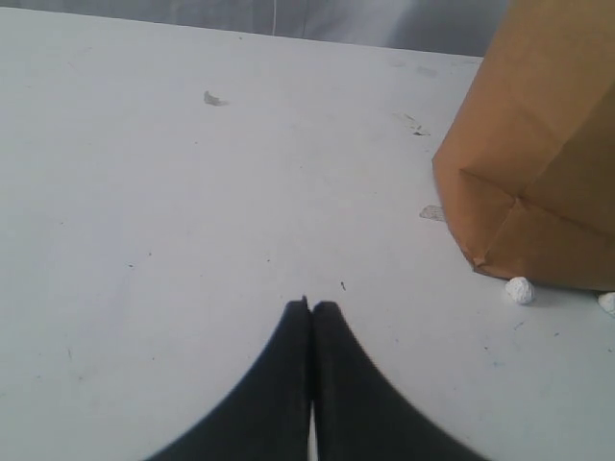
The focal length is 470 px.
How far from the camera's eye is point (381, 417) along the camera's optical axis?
0.228 ft

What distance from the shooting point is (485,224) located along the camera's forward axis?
1.172 ft

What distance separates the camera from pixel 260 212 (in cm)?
37.0

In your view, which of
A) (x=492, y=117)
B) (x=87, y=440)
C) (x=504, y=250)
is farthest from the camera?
(x=504, y=250)

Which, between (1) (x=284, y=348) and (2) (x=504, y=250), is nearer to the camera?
(1) (x=284, y=348)

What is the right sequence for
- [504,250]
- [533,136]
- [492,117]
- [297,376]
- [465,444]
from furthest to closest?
1. [504,250]
2. [492,117]
3. [533,136]
4. [465,444]
5. [297,376]

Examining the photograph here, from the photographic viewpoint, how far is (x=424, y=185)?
0.437 meters

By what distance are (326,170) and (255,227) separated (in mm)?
106

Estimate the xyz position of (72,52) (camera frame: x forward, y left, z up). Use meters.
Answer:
(0.534, 0.262, 0.176)

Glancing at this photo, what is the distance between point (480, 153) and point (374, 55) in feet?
1.277

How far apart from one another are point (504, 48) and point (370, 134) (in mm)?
191

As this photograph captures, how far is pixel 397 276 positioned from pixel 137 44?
1.433 feet

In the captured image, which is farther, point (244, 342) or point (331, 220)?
point (331, 220)

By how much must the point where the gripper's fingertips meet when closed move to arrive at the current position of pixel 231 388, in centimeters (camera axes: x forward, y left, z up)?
(13.4, 4.2, -6.4)

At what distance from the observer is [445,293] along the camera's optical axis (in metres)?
0.335

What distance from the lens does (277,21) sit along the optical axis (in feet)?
2.443

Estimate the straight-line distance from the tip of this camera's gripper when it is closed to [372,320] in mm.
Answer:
194

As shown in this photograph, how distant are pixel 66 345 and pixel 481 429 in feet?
0.752

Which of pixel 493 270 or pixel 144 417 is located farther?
pixel 493 270

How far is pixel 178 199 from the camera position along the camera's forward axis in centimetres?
36.8

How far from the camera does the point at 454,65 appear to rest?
69.7 cm

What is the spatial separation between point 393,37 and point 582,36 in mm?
549

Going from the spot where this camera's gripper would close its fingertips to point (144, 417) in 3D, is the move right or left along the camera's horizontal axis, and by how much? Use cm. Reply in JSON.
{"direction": "left", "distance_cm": 8.1}

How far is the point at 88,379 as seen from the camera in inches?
9.67

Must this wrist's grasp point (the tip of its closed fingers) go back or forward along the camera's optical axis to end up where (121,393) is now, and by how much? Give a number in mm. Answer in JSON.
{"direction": "forward", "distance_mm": 123}

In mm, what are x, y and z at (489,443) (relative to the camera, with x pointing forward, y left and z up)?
(253, -97, -124)

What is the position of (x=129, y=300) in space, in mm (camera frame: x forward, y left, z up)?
(288, 107, -55)
